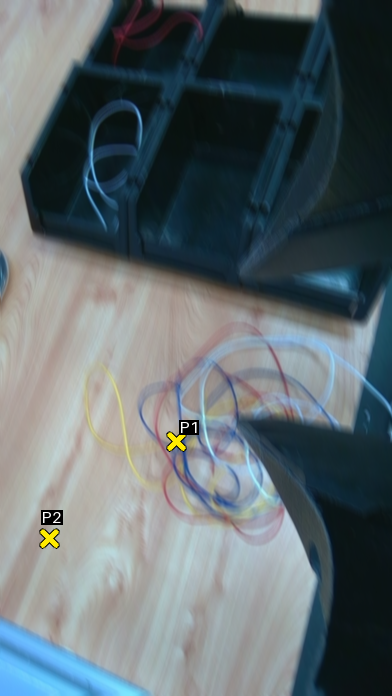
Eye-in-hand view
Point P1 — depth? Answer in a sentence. The image puts point P1 at a depth of 35.3 centimetres.
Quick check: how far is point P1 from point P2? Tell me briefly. Straight-line distance, point P1 to point P2: 15.1 centimetres.
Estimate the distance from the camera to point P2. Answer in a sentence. The distance between the lens and point P2 is 34.6 centimetres.
